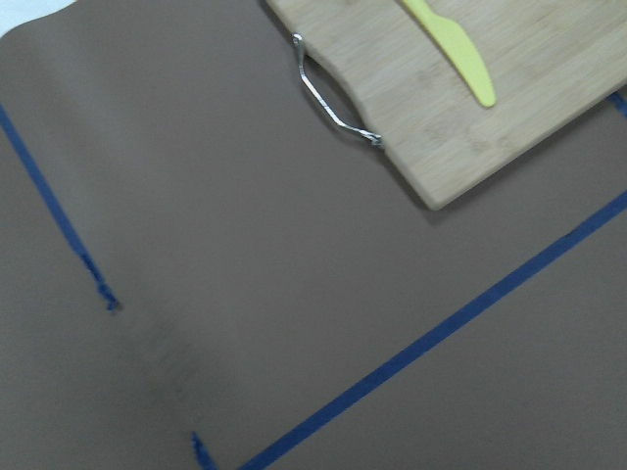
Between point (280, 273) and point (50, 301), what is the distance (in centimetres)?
18.1

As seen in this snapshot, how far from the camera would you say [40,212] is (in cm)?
36.8

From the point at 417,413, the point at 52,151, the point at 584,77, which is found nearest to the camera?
the point at 417,413

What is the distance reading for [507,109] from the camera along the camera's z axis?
0.332m

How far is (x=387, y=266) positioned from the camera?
0.332 m

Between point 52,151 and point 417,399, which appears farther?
point 52,151

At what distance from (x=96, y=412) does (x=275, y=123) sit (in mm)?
256

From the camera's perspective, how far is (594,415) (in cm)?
29.9

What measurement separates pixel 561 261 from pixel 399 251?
0.371 ft

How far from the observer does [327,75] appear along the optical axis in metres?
0.368

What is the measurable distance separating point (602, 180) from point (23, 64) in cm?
48.3

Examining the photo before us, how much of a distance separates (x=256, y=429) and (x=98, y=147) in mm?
256

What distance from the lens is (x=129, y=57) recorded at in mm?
389

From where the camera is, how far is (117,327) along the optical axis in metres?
0.343

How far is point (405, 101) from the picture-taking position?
0.342 metres

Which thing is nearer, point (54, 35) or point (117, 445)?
point (117, 445)

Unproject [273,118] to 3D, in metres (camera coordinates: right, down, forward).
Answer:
(-0.032, -0.095, 0.365)

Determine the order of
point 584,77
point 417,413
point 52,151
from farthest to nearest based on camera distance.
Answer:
point 52,151 → point 584,77 → point 417,413

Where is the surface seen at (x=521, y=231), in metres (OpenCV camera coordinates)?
(0.149, -0.004, 0.328)

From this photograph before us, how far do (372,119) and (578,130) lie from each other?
15.3 cm

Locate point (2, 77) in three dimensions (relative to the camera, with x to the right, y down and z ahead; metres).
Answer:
(-0.273, -0.141, 0.397)

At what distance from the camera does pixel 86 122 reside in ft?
1.248
